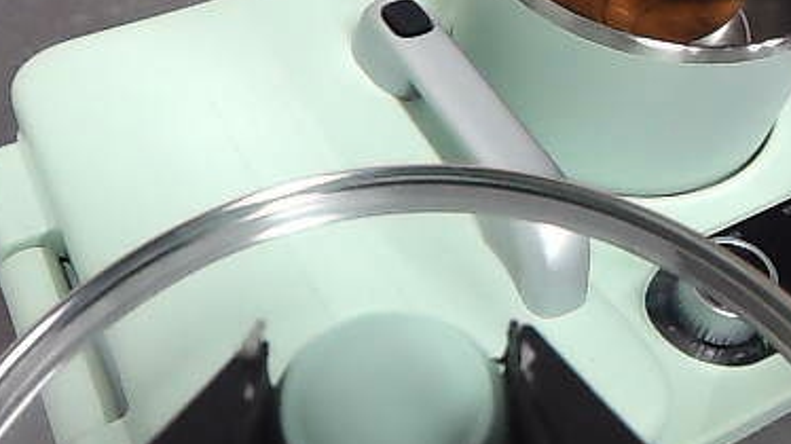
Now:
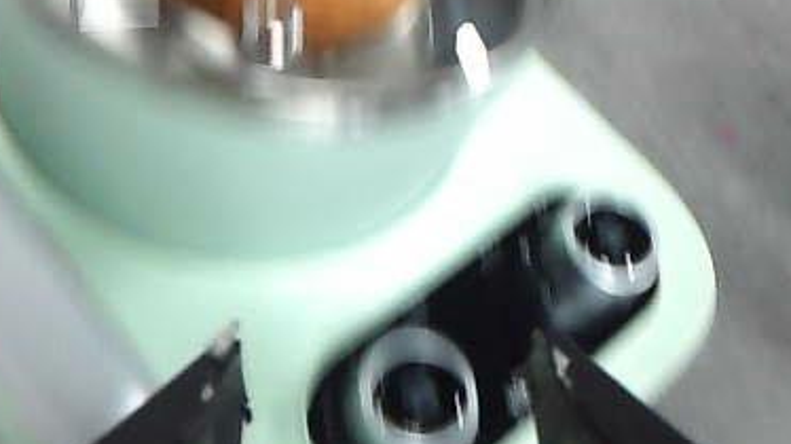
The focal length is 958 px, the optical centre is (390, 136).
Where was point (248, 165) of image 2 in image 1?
[626, 89]
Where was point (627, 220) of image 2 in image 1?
out of view
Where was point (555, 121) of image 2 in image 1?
out of view
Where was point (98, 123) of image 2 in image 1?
[534, 62]
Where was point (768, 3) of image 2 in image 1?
out of view
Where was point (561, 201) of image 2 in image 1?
out of view
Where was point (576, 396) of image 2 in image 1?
on the gripper
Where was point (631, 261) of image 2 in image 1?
out of view
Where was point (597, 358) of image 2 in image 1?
out of view
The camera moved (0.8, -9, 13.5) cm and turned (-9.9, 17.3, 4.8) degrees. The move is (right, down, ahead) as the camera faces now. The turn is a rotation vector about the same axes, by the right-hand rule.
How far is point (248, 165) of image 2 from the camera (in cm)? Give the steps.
In image 1: (626, 89)
Lens distortion: small
Corrected for the turn = (626, 89) rotated by (9.9, -17.3, -4.8) degrees = (322, -85)
Parallax in y = -85 − 165 = -250 px
Pixels from centre = -85 − 136 = -221 px
Depth = (focal length × move down − pixels from centre × move ahead) ÷ parallax = (958 × (-9) − (-221) × 13.5) ÷ (-250) = (-8622 − (-2983.5)) ÷ (-250) = -5638.5 ÷ (-250) = 22.6 cm
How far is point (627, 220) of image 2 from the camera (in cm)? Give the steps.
In image 1: out of view, so can't triangulate
Estimated depth ≈ 29.9 cm
